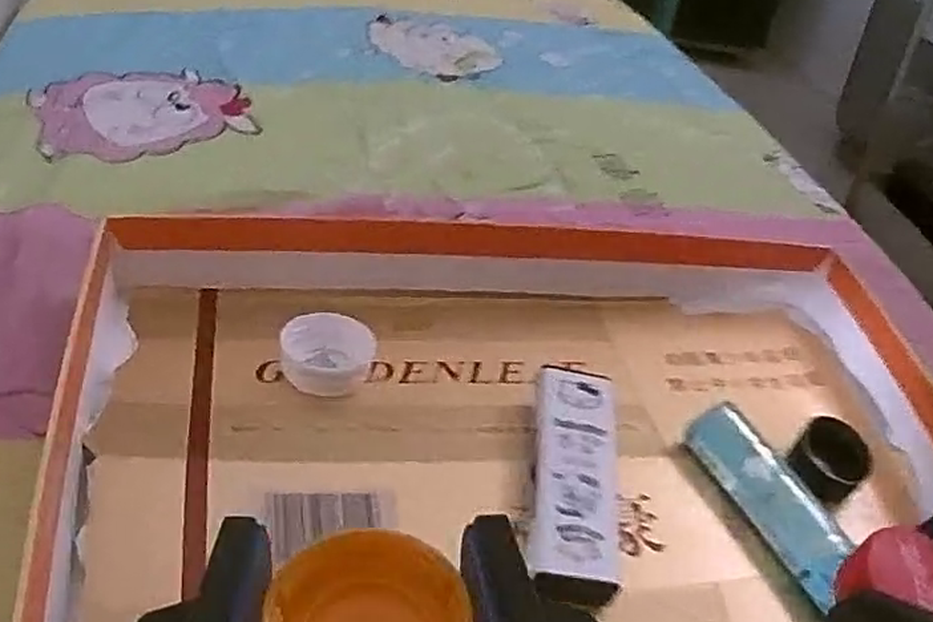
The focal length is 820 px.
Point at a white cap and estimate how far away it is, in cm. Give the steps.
Location: (320, 352)
Endpoints: (278, 354), (376, 354)
Span in the image = 376 − 278 = 98 px
Real span ≈ 3.2 cm
Distance from the camera = focal length × real span / span in the image = 820 × 3.2 / 98 = 26.8 cm
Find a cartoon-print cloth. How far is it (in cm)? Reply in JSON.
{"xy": [379, 93], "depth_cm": 44.4}
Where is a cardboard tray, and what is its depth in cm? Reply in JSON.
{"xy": [472, 241], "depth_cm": 29.7}
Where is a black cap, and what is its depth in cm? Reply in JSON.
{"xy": [835, 453], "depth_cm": 25.1}
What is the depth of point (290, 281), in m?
0.30
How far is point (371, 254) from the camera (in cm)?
29.5
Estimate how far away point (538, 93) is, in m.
0.47
